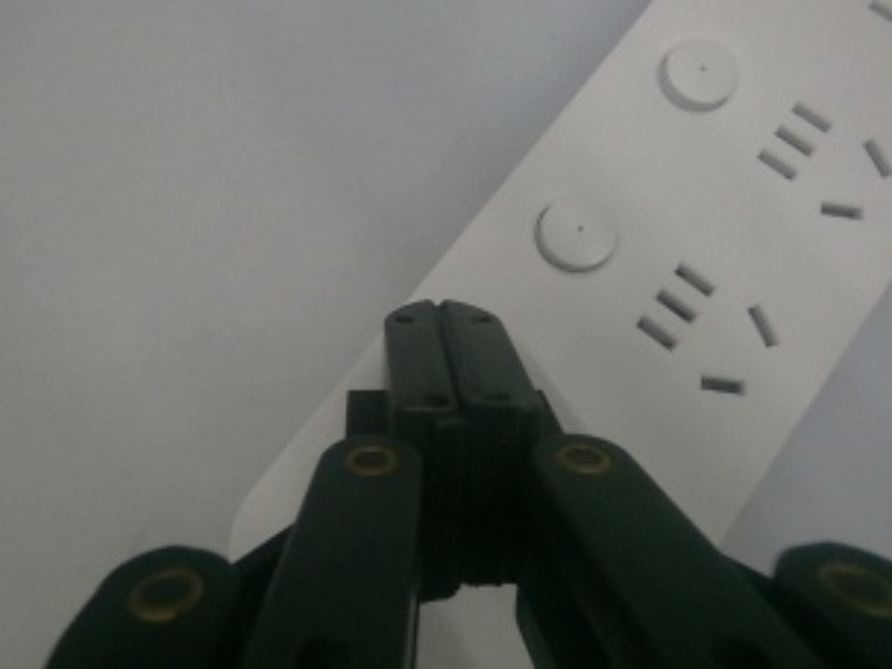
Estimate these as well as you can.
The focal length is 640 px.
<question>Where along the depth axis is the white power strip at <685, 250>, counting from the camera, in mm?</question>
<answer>118 mm</answer>
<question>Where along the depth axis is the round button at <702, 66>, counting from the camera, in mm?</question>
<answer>125 mm</answer>
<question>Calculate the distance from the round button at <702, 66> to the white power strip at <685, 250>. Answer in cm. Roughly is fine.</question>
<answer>4 cm</answer>
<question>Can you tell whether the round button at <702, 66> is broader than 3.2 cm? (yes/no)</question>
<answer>no</answer>
